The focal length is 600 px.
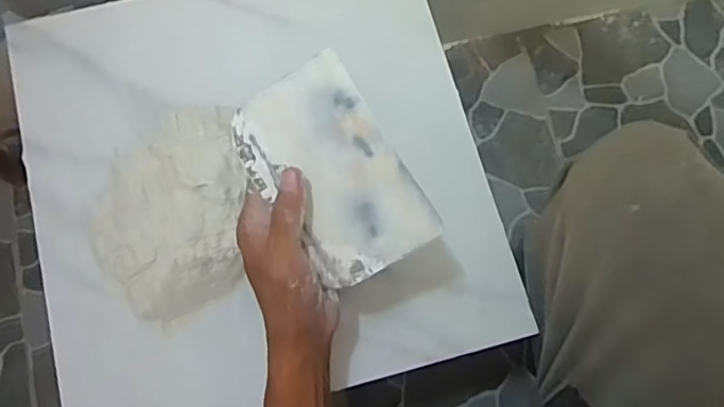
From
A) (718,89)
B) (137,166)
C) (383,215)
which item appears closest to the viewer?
(383,215)

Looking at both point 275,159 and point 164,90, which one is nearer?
point 275,159

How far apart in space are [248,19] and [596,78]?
586 mm

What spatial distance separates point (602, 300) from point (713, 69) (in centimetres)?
69.2

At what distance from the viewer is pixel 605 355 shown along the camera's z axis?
0.432 metres

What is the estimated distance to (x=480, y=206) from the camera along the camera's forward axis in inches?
20.68

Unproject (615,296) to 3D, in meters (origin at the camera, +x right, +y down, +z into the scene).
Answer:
(0.173, 0.063, 0.423)

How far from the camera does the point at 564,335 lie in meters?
0.453

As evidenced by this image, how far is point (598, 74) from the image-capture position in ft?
2.994

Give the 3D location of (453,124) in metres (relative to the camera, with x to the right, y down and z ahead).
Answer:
(0.081, -0.071, 0.537)

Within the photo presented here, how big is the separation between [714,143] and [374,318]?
66.9cm

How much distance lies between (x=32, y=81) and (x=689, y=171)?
0.531 meters

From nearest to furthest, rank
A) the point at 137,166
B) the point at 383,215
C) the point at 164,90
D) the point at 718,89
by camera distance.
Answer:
the point at 383,215
the point at 137,166
the point at 164,90
the point at 718,89

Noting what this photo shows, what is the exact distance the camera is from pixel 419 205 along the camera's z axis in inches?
15.54

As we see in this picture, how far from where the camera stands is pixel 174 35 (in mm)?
540

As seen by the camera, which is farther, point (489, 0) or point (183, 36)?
point (489, 0)

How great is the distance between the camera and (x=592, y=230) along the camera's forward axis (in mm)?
428

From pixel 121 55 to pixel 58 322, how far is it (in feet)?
0.789

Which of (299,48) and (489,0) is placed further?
(489,0)

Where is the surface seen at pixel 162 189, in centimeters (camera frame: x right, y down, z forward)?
(-16.0, -1.2, 46.9)

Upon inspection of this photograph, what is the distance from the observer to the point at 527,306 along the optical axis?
51.6cm

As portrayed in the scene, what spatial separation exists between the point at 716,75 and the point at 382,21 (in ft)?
2.135

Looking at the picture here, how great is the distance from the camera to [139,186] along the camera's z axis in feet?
1.553
